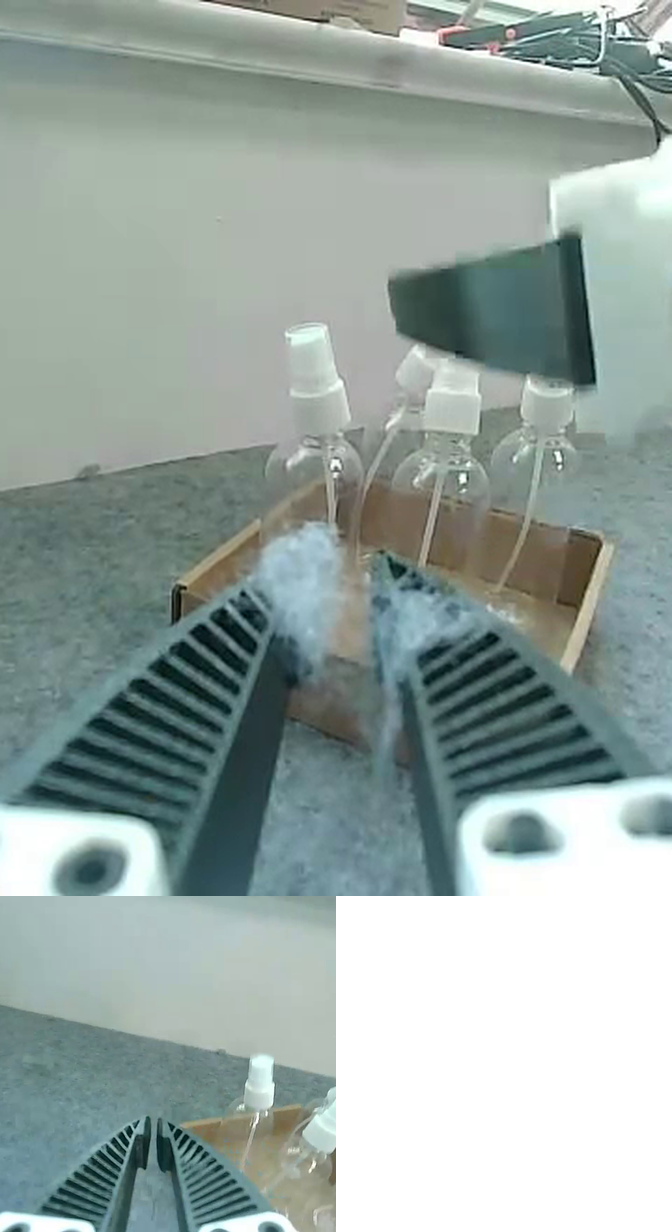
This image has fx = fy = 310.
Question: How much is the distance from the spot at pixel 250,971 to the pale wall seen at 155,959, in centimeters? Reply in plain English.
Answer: The direct distance between the spot at pixel 250,971 and the pale wall seen at 155,959 works out to 12.2 cm.

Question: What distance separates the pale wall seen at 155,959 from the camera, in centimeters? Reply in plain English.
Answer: The estimated depth of the pale wall seen at 155,959 from the camera is 40.5 cm.

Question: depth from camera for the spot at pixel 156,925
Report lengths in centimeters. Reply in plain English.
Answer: From where the picture was taken, the spot at pixel 156,925 is about 37.9 cm away.

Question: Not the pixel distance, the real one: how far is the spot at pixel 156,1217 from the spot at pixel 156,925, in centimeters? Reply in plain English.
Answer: Measured in 3D, the distance from the spot at pixel 156,1217 to the spot at pixel 156,925 is 31.6 cm.

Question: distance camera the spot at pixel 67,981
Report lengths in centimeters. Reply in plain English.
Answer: The camera sees the spot at pixel 67,981 at a depth of 45.2 cm.

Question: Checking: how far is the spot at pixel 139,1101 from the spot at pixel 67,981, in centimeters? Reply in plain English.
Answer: The distance separating the spot at pixel 139,1101 and the spot at pixel 67,981 is roughly 20.9 cm.

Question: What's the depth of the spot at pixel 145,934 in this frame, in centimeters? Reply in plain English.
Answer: The depth at the spot at pixel 145,934 is 38.8 cm.

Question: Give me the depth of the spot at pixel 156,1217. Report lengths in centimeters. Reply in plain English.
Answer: The spot at pixel 156,1217 lies at roughly 27.3 cm from the camera.

